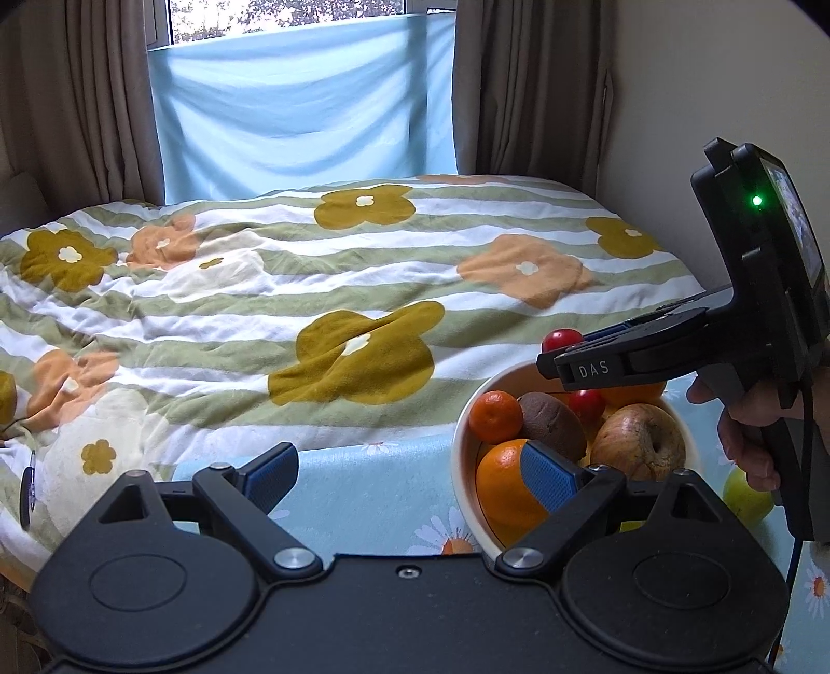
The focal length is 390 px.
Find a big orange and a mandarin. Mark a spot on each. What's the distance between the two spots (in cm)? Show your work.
Big orange: pixel (506, 481), depth: about 21.8 cm
Mandarin: pixel (495, 416), depth: about 25.2 cm
Difference across the image: about 3.5 cm
Depth difference = 25.2 - 21.8 = 3.4 cm
Total distance = sqrt(difference across the image^2 + depth difference^2) = sqrt(3.5^2 + 3.4^2) = 4.9 cm
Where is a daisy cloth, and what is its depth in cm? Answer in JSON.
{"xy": [363, 481], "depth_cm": 27.1}
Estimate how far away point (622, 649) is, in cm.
3.6
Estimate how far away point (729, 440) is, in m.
0.152
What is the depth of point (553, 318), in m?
0.673
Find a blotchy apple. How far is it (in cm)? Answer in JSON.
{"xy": [640, 440], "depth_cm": 21.0}
